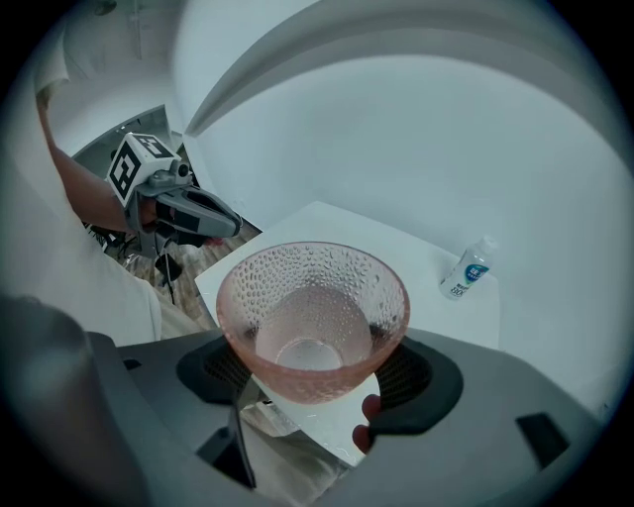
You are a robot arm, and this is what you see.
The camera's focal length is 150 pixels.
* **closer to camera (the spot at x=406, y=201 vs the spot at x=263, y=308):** The spot at x=263, y=308.
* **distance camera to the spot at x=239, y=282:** 72 millimetres.
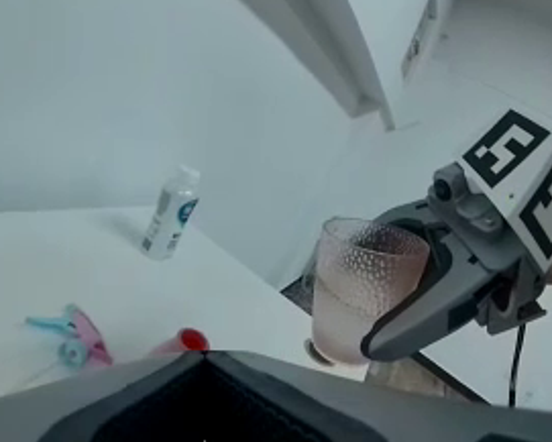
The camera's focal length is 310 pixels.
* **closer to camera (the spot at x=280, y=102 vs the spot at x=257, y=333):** The spot at x=257, y=333.
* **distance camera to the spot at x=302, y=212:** 1952 millimetres.
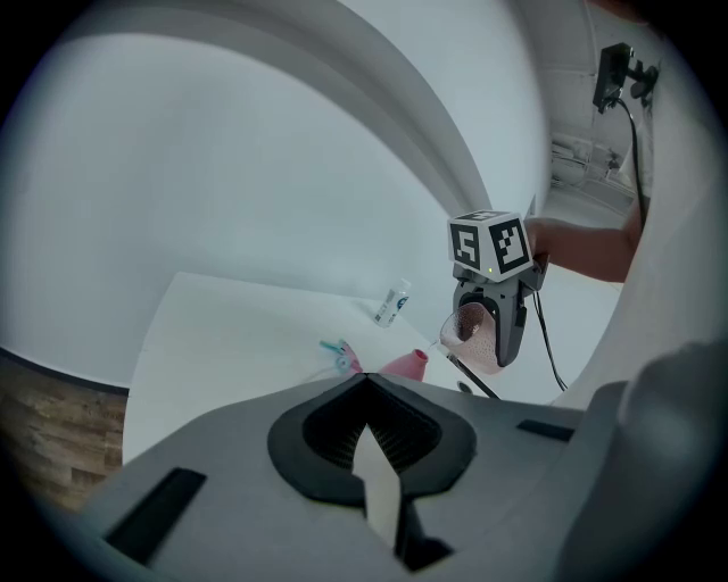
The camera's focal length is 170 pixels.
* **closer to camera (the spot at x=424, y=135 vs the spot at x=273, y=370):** The spot at x=273, y=370.
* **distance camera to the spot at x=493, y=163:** 569 millimetres.
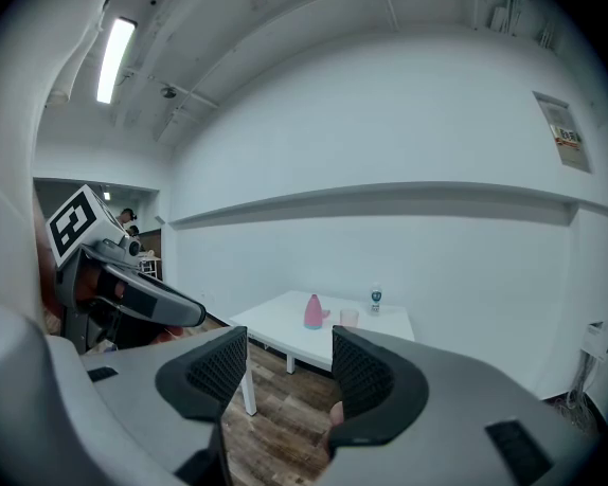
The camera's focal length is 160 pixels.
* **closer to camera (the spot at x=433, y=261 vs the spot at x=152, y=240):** The spot at x=433, y=261.
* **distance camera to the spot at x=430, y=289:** 817 millimetres.
